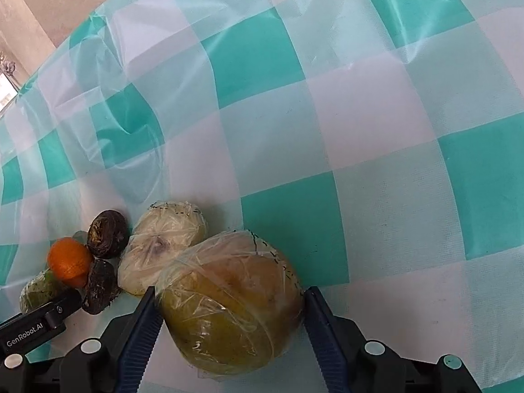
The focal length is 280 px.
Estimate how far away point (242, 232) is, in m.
0.118
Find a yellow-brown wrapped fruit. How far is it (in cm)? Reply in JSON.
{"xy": [231, 308], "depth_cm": 9.4}
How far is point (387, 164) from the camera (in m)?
0.117
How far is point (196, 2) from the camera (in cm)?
13.9
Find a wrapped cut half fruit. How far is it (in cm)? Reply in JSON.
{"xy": [163, 243], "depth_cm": 15.7}
